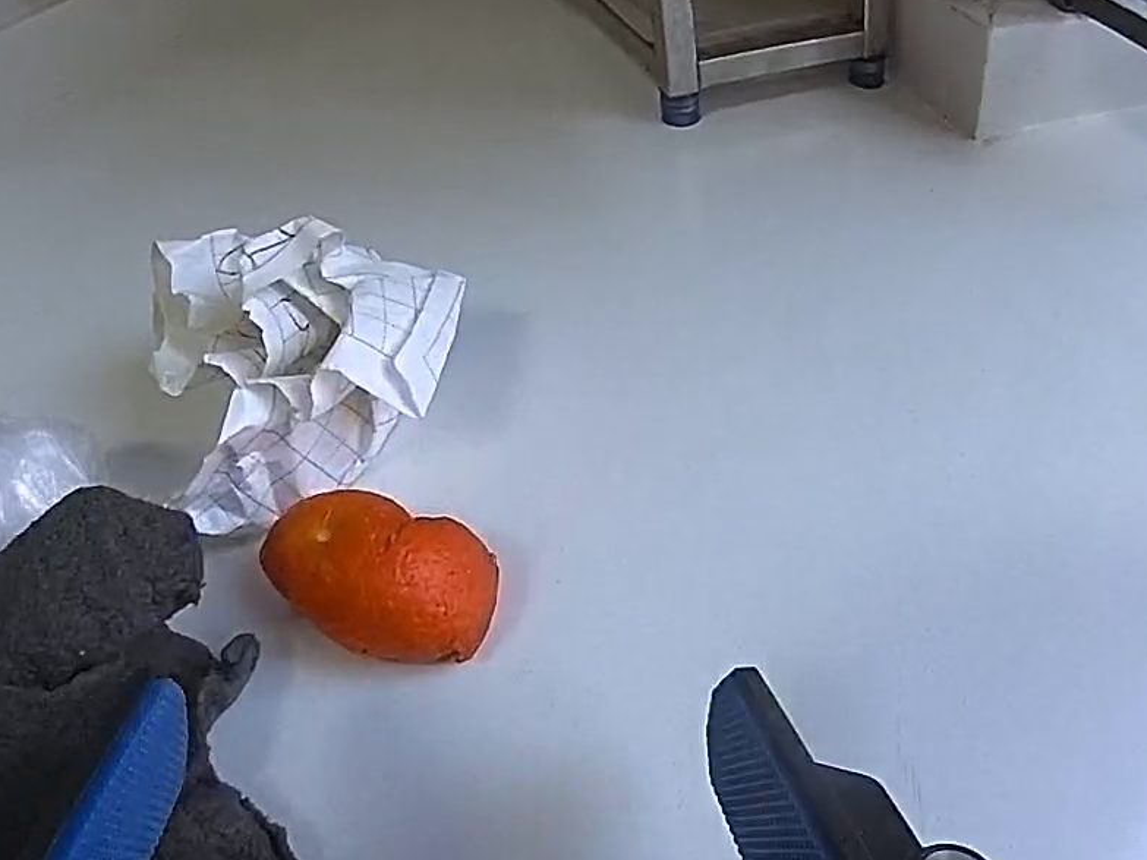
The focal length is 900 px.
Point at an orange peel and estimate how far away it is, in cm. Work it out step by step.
Pixel: (381, 575)
Endpoints: (264, 540), (494, 615)
Size in the image = sqrt((494 - 264)^2 + (615 - 540)^2) = 242 px
True size ≈ 4.3 cm
Distance from the camera = focal length * true size / size in the image = 900 * 4.3 / 242 = 16.0 cm
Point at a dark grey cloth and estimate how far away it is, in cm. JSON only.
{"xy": [31, 692], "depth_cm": 12.7}
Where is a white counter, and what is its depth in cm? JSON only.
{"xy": [1029, 430], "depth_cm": 16.2}
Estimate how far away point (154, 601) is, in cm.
13.9
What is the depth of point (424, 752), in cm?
14.9
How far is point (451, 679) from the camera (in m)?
0.157
